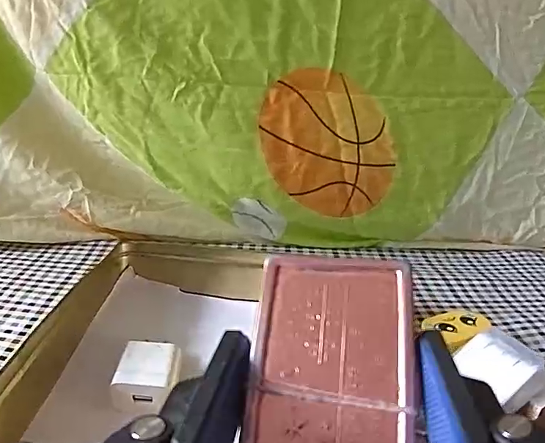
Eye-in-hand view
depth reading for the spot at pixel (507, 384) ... 0.22 metres
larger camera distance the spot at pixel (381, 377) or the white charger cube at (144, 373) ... The white charger cube at (144, 373)
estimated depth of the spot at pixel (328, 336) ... 0.11 metres
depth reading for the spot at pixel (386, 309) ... 0.11 metres
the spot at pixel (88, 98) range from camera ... 0.43 metres
